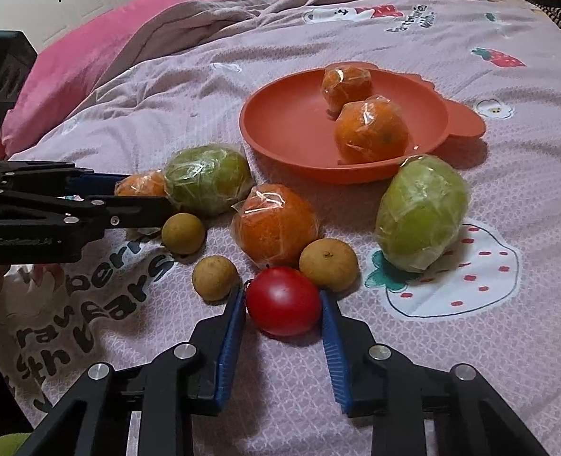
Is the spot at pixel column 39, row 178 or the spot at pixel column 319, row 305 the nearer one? the spot at pixel column 319, row 305
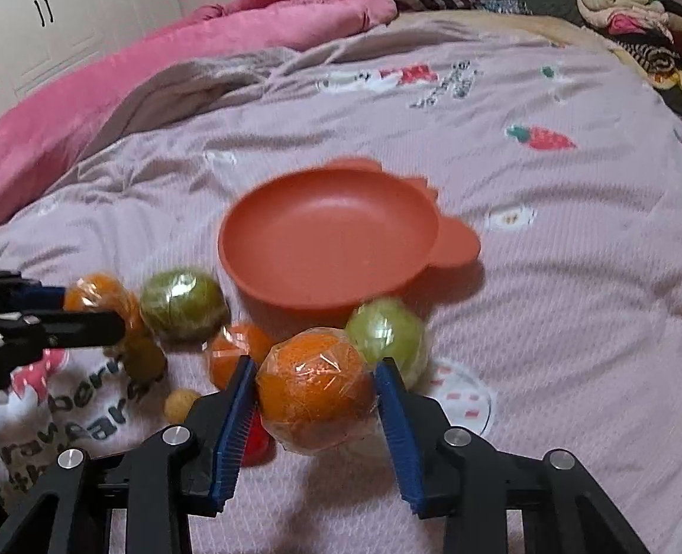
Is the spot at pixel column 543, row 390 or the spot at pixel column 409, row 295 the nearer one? the spot at pixel column 543, row 390
